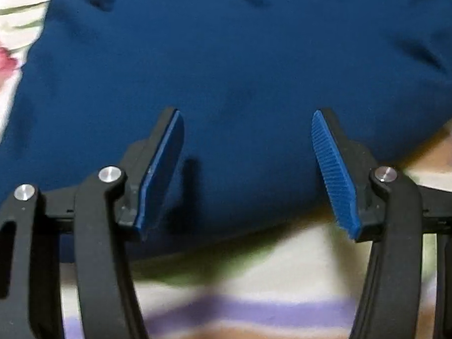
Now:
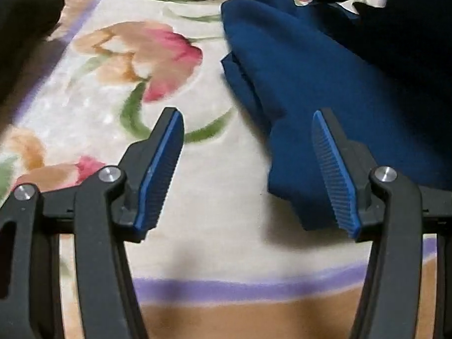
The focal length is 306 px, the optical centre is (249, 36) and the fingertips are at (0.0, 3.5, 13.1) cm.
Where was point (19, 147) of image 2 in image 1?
out of view
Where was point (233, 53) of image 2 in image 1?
[38, 57]
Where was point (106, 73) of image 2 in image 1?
out of view
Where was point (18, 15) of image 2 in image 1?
out of view
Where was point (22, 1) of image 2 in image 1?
out of view
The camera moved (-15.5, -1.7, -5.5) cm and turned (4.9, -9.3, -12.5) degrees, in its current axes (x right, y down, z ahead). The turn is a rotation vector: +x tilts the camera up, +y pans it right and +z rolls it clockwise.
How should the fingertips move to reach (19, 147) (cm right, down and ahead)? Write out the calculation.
Same point in image 1: out of view, so can't triangulate
Estimated depth ≈ 18.4 cm
Right of the camera ≈ -18.8 cm
Down from the camera ≈ 9.0 cm
Offset = (right, down, depth) - fingertips = (-18.8, 9.0, 18.4) - (0.0, 3.5, 13.1) = (-18.8, 5.5, 5.3) cm
Between the fingers? no
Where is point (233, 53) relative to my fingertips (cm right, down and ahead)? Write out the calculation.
Same point in image 1: (38, 57)
Lens distortion: too large to triangulate
Estimated depth ≈ 31.9 cm
Right of the camera = (x - centre x) × depth / focal length = (233 - 249) × 31.9 / 306 = -1.7 cm
Down from the camera = (y - centre y) × depth / focal length = (53 - 36) × 31.9 / 306 = 1.8 cm
Offset = (right, down, depth) - fingertips = (-1.7, 1.8, 31.9) - (0.0, 3.5, 13.1) = (-1.7, -1.7, 18.8) cm
Between the fingers? no
